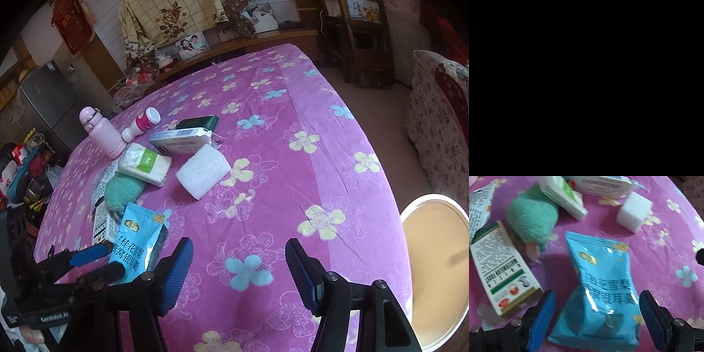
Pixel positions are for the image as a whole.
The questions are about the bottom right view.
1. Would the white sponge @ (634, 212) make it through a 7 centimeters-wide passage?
yes
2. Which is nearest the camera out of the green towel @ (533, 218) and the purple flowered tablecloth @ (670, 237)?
green towel
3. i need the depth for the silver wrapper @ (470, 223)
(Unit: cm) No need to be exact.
13
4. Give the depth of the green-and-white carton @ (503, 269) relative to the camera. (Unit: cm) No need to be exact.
13
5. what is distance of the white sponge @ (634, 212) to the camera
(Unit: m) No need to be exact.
0.20
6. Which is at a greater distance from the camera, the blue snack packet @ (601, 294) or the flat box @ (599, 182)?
flat box
